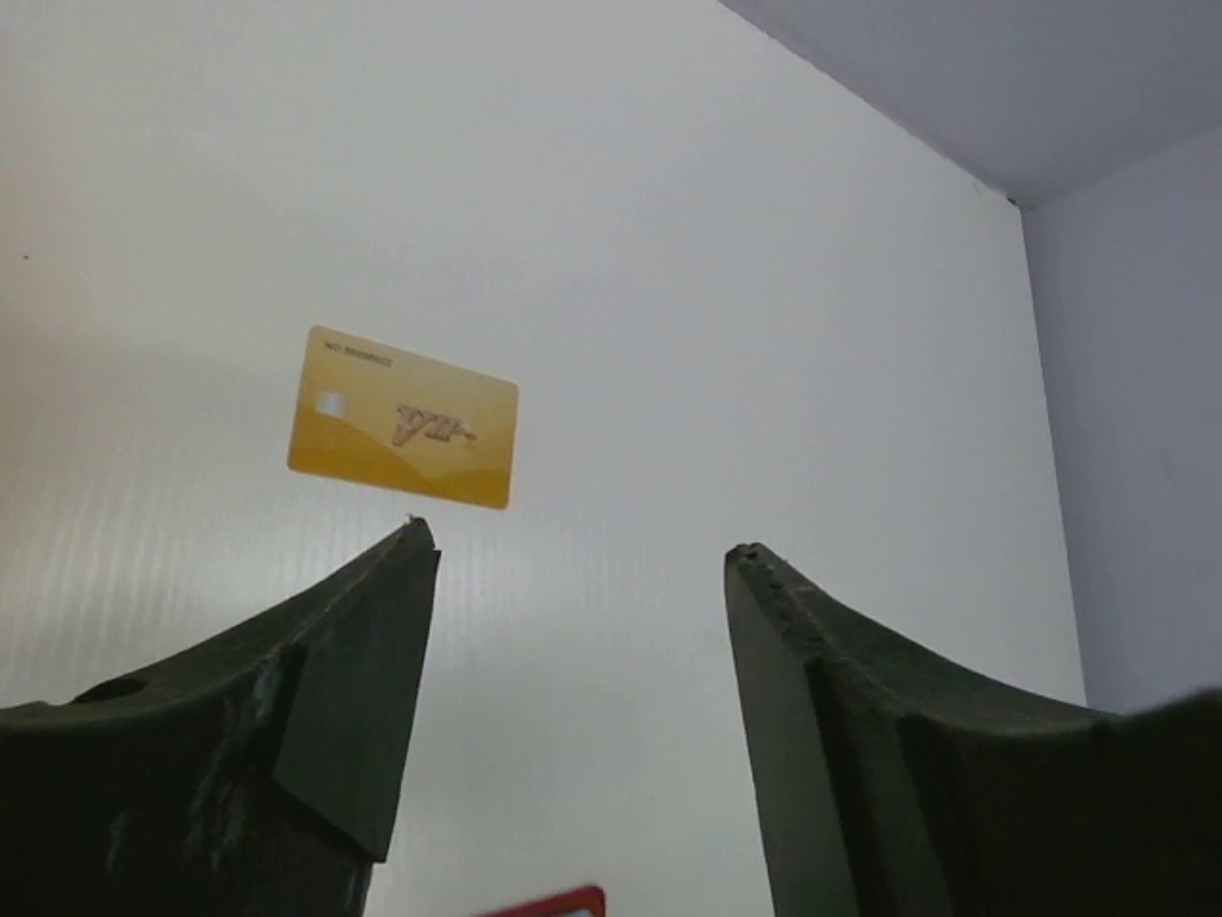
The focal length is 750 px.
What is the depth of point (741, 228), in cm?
41.9
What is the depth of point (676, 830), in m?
0.320
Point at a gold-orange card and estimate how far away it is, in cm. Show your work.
Location: (392, 419)
Edges: (297, 397), (513, 437)
Span in the image = √((513 - 297)² + (437 - 397)²) = 220 px
True span ≈ 8.3 cm
Depth = focal length · true span / span in the image = 750 · 8.3 / 220 = 28.3 cm
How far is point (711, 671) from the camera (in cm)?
34.8
